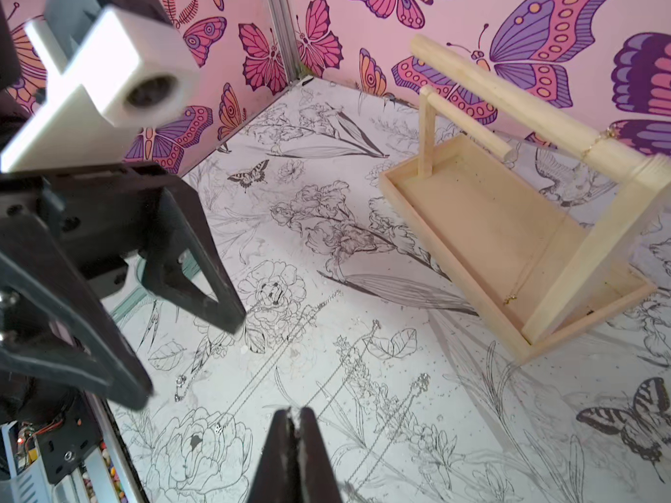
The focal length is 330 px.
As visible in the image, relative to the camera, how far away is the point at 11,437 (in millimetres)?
399

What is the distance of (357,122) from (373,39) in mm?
157

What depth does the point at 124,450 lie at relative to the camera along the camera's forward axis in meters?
0.396

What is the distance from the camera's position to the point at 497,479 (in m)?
0.342

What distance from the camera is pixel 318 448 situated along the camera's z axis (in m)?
0.079

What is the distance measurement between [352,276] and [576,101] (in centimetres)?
40.3

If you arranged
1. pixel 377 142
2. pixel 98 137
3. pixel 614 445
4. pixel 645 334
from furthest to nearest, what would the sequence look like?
1. pixel 377 142
2. pixel 645 334
3. pixel 614 445
4. pixel 98 137

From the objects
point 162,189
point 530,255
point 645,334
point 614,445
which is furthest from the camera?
point 530,255

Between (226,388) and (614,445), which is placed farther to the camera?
(226,388)

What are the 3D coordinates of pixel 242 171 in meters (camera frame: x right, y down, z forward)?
(-0.192, -0.152, 0.646)

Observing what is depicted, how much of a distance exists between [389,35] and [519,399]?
597mm

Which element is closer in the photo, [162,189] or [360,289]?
[162,189]

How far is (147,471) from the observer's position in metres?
0.373

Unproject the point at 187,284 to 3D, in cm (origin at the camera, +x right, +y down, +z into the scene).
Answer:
(-8.7, 1.8, 18.3)

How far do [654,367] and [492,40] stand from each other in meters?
0.449

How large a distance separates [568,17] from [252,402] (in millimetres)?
615

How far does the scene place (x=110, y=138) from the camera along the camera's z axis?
13.8 centimetres

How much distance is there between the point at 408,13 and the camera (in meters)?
0.588

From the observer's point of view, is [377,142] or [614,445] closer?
[614,445]

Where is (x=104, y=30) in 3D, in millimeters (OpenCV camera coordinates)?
(-72, -65, 92)

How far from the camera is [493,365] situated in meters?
0.398

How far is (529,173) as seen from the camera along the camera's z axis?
54.2 cm

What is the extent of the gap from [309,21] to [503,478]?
2.689 ft
